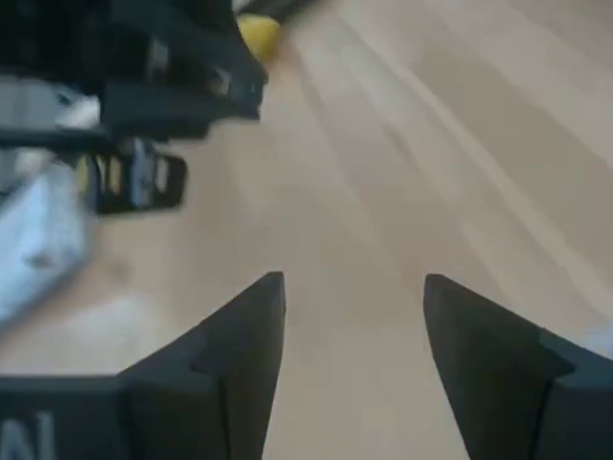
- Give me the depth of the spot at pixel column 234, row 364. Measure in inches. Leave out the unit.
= 2.6
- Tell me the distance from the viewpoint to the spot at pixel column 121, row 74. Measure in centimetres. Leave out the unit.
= 20.4
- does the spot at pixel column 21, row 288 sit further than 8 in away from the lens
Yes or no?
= yes
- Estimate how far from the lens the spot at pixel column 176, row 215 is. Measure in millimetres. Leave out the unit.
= 416
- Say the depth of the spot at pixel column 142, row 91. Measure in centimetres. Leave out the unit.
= 20.5
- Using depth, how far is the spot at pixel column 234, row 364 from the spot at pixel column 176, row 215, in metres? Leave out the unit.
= 0.372
